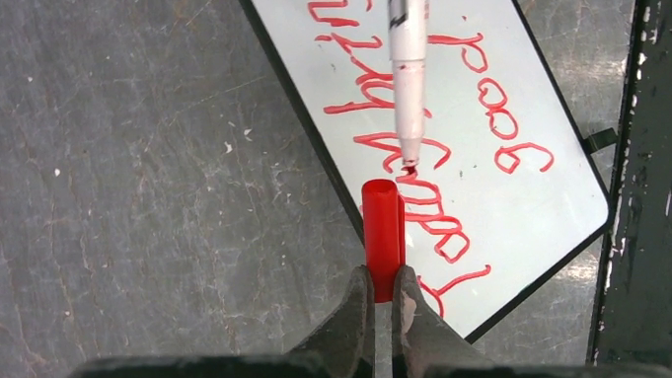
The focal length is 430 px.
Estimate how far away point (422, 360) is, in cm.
7.2
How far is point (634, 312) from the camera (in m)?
0.368
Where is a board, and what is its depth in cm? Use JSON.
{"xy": [549, 83], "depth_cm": 33.1}
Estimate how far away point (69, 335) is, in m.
0.478
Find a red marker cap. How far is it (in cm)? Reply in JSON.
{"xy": [381, 231], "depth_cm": 13.1}
